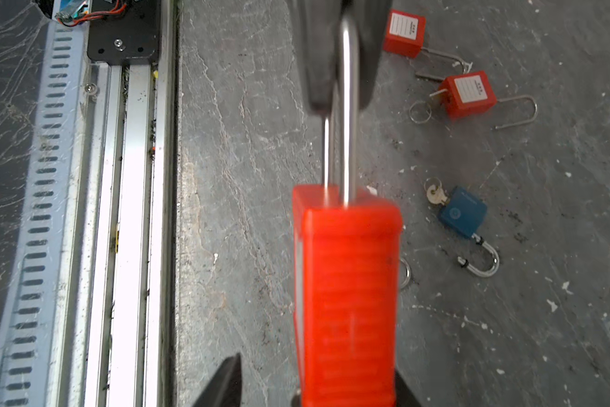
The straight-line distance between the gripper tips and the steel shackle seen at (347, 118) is 7 cm.
